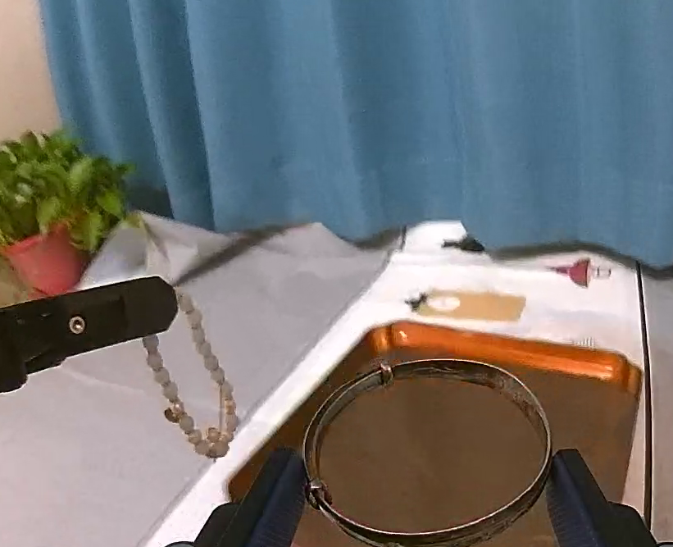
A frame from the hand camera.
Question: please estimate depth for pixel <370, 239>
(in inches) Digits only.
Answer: 28.4

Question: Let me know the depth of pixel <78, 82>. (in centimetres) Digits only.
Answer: 84.5

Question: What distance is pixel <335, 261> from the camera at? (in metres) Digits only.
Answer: 0.716

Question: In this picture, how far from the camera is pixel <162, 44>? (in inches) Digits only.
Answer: 28.2

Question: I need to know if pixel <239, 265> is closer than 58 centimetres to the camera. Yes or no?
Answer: No.

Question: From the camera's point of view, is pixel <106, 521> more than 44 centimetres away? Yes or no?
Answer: No.

